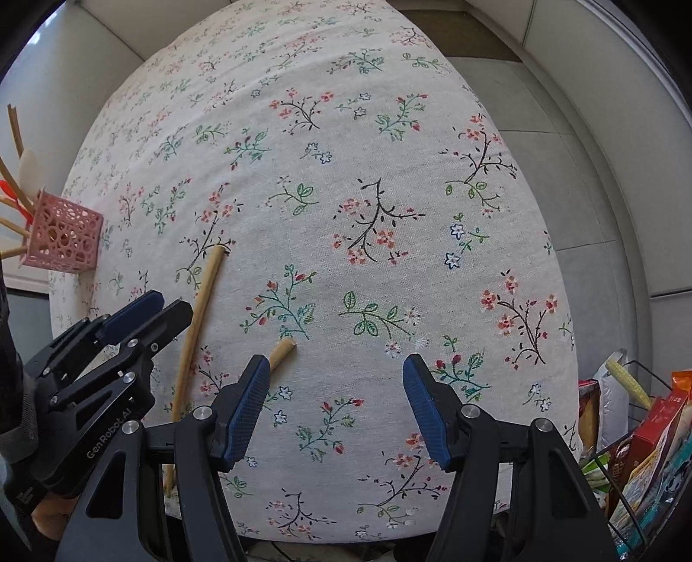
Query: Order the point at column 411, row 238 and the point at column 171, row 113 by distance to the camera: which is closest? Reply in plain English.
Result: The point at column 411, row 238 is closer.
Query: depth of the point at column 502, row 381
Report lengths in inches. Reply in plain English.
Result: 5.0 inches.
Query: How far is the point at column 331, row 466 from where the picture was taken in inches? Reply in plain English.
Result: Looks like 5.7 inches.
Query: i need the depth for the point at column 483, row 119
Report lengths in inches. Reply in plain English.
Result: 5.6 inches, roughly.
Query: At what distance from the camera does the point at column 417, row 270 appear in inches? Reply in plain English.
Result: Looks like 5.7 inches.
